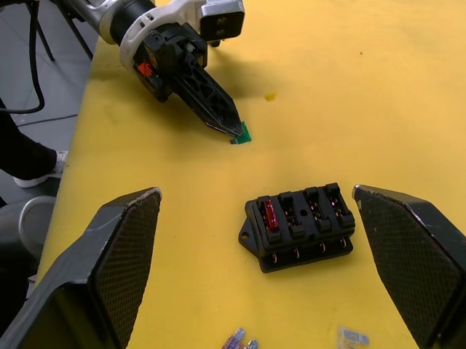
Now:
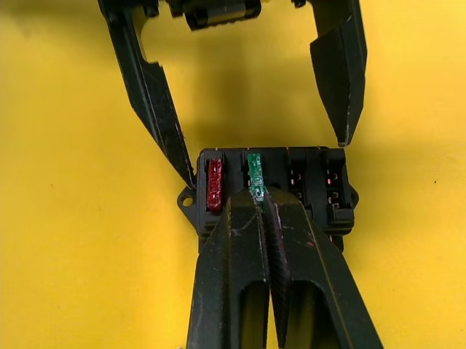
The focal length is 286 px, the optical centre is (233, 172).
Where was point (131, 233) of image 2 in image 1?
[193, 238]
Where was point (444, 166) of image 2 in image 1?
[405, 189]
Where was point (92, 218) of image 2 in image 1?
[164, 229]
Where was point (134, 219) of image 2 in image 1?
[195, 229]
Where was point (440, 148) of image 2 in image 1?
[400, 177]
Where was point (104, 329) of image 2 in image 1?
[177, 307]
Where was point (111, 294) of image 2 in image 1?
[180, 281]
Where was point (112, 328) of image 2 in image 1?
[183, 306]
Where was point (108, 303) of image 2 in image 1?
[179, 288]
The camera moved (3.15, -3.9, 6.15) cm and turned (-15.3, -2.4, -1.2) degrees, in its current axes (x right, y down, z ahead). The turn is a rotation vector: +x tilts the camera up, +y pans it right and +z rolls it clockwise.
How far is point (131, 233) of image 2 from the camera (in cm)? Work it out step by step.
Same point in image 1: (193, 238)
Lens distortion: small
Without the rotation = (193, 238) rotated by (15.3, 2.4, 1.2) degrees = (206, 160)
Parallax in x = 206 - 131 = 75 px
Pixels from centre = 206 - 233 = -27 px
Depth = (focal length * move right - pixels from centre * move ahead) / parallax = (286 * 3.15 - (-27) * 6.15) / 75 = (900.9 - (-166.05)) / 75 = 1066.95 / 75 = 14.2 cm
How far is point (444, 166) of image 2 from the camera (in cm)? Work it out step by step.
Same point in image 1: (405, 189)
Lens distortion: small
Without the rotation = (405, 189) rotated by (15.3, 2.4, 1.2) degrees = (426, 115)
Parallax in y = 115 - 166 = -51 px
Pixels from centre = 115 - 172 = -57 px
Depth = (focal length * move down - pixels from centre * move ahead) / parallax = (286 * (-3.9) - (-57) * 6.15) / (-51) = (-1115.4 - (-350.55)) / (-51) = -764.85 / (-51) = 15.0 cm
